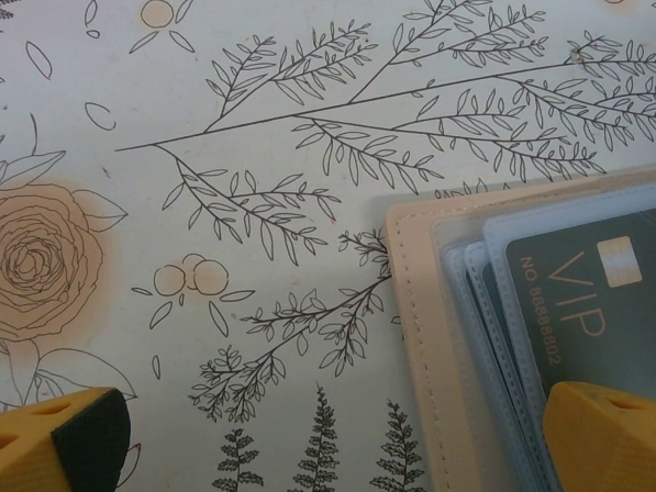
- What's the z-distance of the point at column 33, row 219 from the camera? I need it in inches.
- I'd say 4.5 inches.
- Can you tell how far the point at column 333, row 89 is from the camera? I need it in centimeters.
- It's 12.0 centimeters away.
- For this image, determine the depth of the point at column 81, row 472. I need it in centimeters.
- Maybe 7.8 centimeters.
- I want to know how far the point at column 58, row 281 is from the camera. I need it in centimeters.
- That's 11.1 centimeters.
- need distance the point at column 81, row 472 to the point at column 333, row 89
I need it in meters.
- Just about 0.106 meters.
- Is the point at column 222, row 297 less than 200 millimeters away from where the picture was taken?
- yes
